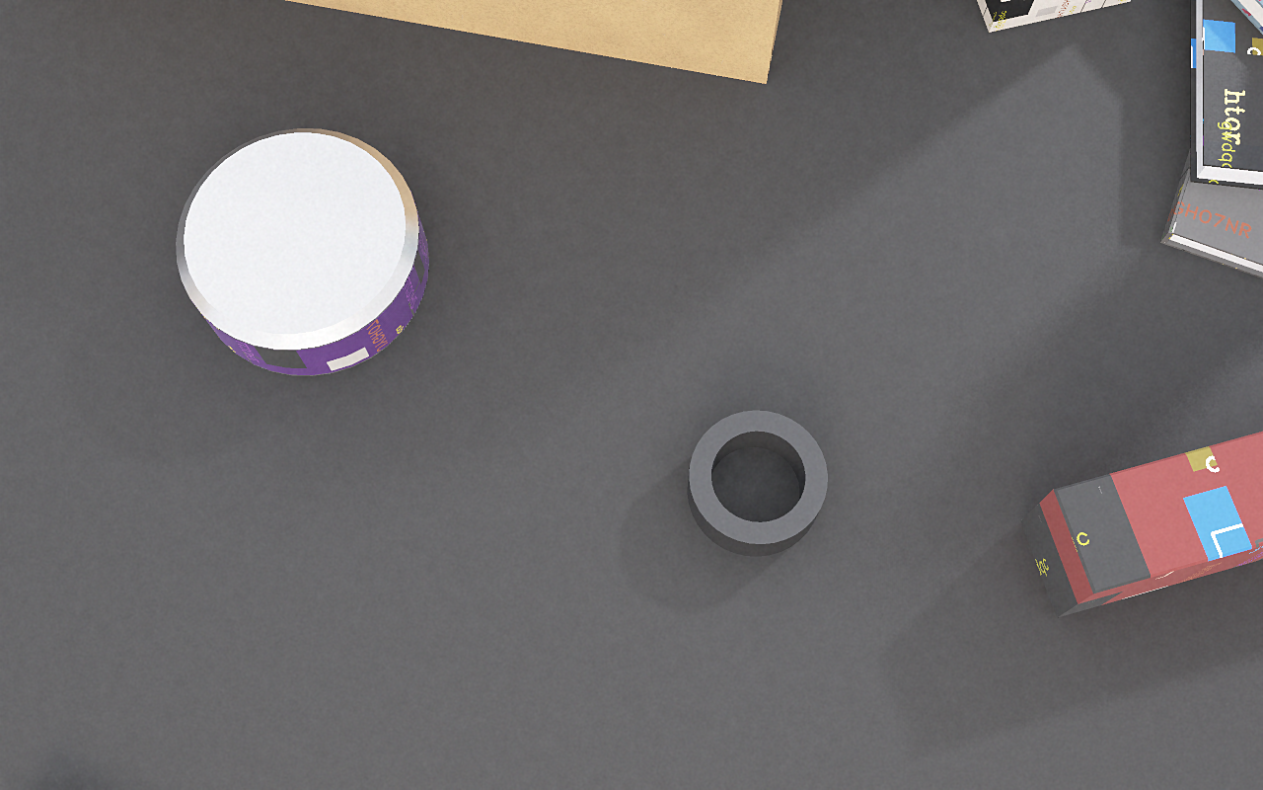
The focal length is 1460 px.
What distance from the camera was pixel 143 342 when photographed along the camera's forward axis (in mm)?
531

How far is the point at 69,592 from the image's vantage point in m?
0.50

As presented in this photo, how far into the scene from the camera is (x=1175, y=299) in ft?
1.75

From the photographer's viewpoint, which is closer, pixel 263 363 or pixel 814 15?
pixel 263 363

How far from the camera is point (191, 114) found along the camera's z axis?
0.56m

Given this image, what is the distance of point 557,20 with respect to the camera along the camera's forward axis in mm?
551

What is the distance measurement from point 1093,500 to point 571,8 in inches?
10.13

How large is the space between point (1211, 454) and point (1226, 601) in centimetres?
6.1

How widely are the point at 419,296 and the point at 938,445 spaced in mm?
193

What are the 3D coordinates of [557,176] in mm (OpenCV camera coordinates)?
(-28, -83, 552)

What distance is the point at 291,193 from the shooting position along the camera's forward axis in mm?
511

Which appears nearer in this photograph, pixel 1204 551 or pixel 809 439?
pixel 1204 551

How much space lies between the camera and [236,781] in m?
0.48

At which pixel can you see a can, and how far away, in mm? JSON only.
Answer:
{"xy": [303, 251], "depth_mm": 504}

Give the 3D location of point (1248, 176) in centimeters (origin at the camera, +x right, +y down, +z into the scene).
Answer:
(22.6, -8.0, 53.3)

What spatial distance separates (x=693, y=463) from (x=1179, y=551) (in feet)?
0.52

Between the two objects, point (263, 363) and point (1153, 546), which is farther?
point (263, 363)

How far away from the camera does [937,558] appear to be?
0.50m
